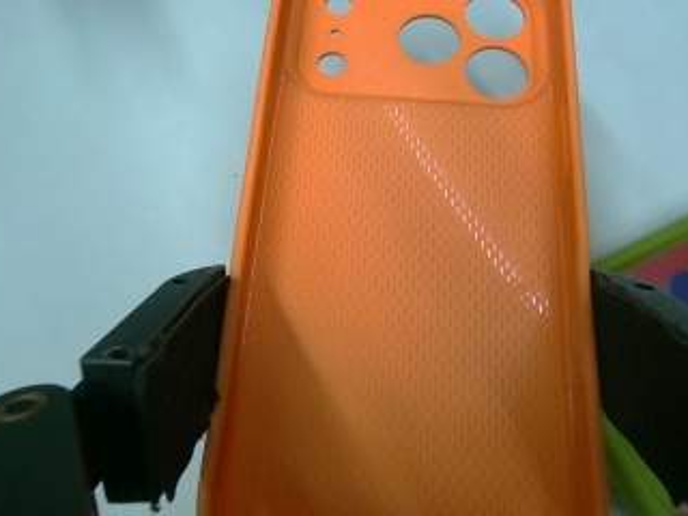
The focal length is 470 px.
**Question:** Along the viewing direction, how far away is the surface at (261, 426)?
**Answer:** 8.5cm.

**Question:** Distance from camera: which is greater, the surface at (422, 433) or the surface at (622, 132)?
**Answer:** The surface at (622, 132).

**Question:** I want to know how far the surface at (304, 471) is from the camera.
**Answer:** 8.3cm.

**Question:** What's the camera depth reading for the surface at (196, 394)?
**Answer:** 7.6cm.

